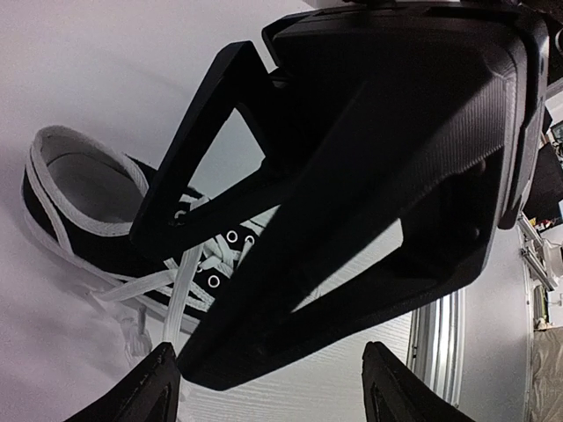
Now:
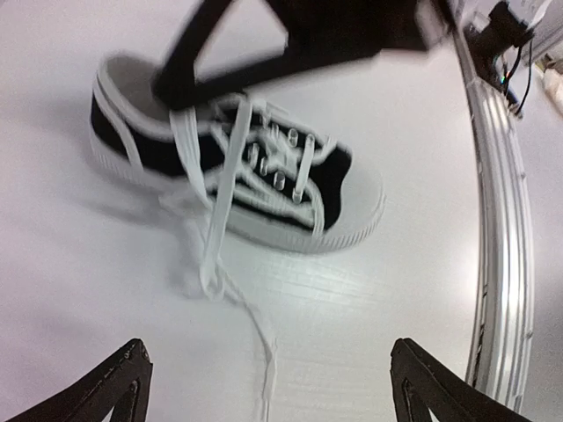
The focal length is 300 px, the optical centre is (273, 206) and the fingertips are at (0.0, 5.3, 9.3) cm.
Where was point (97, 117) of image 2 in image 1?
[28, 194]
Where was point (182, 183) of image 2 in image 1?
[115, 276]
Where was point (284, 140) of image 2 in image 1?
[224, 239]
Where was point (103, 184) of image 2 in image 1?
[30, 245]
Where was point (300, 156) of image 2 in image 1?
[238, 254]
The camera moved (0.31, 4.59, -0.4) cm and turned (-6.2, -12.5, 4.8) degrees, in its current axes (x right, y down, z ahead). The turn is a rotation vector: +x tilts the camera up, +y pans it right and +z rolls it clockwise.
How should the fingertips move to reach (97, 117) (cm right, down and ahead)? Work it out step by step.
In image 1: (28, 194)
Lens distortion: too large to triangulate
Depth by eye ≈ 16.9 cm
Right of the camera ≈ -11.6 cm
Down from the camera ≈ -5.9 cm
Offset = (right, down, depth) − fingertips = (-11.6, -5.9, 16.9) − (0.0, 5.3, 9.3) = (-11.6, -11.2, 7.6) cm
Between the fingers? no
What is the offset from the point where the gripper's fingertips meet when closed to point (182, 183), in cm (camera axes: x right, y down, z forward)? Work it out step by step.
In image 1: (115, 276)
Lens distortion: too large to triangulate
Depth by eye ≈ 19.0 cm
Right of the camera = (x − centre x) × depth / focal length = (182 − 273) × 19.0 / 300 = -5.8 cm
Down from the camera = (y − centre y) × depth / focal length = (183 − 206) × 19.0 / 300 = -1.5 cm
Offset = (right, down, depth) − fingertips = (-5.8, -1.5, 19.0) − (0.0, 5.3, 9.3) = (-5.8, -6.8, 9.7) cm
Between the fingers? no
